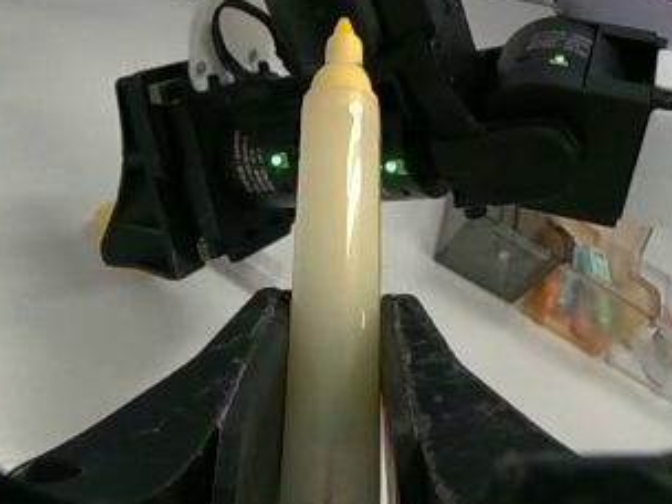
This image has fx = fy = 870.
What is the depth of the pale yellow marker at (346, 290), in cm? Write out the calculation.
Physical size ≈ 1.3 cm
Endpoints: (292, 290), (378, 291)
Apparent size = √((378 - 292)² + (291 - 290)²) = 86 px
Depth = focal length × physical size / apparent size = 870 × 1.3 / 86 = 13.2 cm
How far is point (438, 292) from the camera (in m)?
0.63
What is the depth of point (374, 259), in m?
0.14
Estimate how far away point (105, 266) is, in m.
0.49
